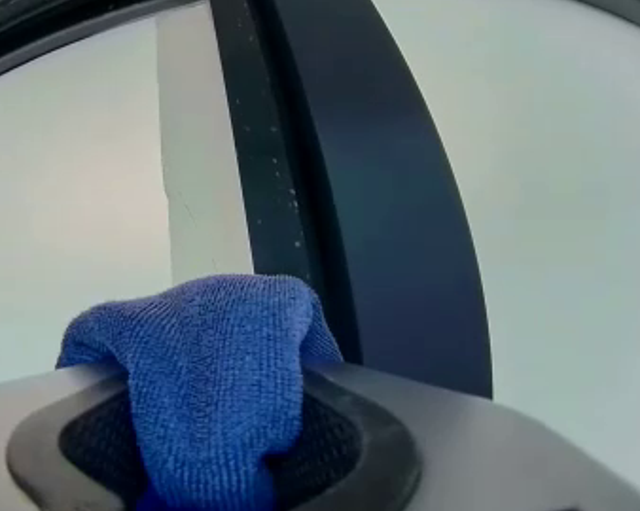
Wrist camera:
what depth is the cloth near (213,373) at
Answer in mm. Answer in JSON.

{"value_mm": 67}

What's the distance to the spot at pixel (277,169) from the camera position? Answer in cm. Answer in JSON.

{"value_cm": 18.3}

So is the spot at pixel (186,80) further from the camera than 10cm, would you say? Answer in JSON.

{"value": true}

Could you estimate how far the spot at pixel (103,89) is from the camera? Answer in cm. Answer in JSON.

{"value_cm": 23.9}

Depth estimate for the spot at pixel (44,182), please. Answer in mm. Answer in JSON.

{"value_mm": 217}

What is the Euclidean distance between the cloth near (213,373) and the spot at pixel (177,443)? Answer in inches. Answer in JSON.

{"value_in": 1.0}

